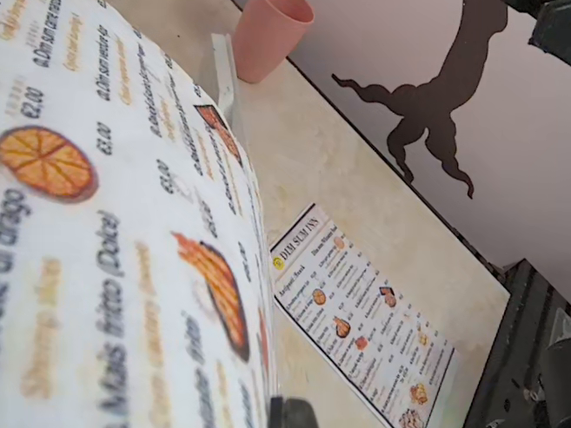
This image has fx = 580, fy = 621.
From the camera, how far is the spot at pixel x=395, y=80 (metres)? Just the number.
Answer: 0.816
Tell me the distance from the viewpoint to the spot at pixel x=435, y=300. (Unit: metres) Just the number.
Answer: 0.670
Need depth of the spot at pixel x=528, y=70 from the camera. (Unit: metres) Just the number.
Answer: 0.730
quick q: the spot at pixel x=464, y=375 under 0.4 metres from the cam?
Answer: no
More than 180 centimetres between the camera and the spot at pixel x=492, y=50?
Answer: no
